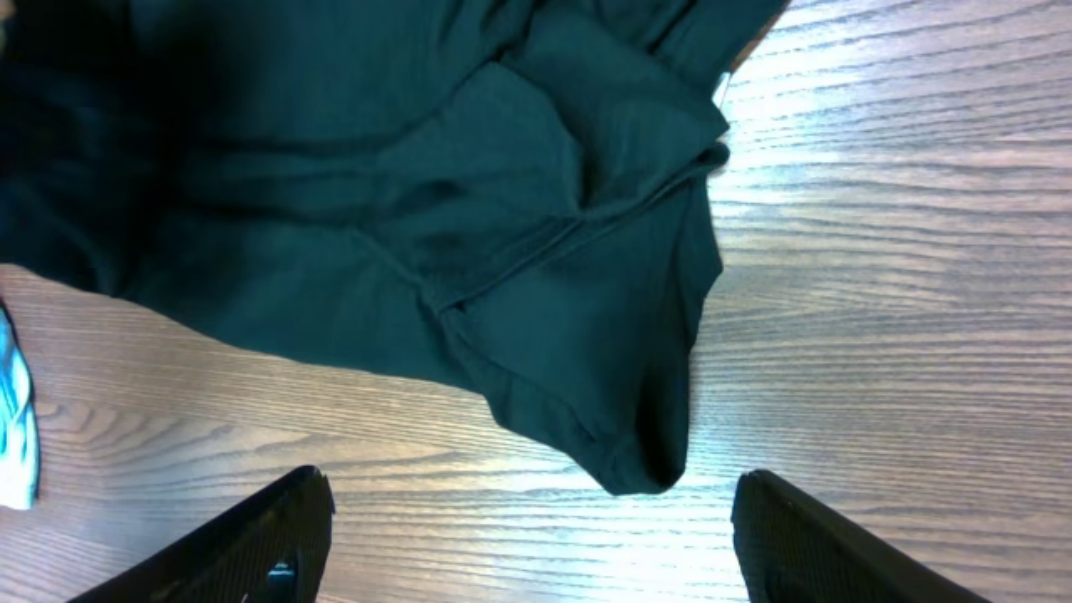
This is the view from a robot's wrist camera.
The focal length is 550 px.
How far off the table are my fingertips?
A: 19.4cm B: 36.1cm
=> A
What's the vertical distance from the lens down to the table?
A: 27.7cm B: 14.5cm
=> A
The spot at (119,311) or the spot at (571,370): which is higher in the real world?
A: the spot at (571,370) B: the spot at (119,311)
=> A
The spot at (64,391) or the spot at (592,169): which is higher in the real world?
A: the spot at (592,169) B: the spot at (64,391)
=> A
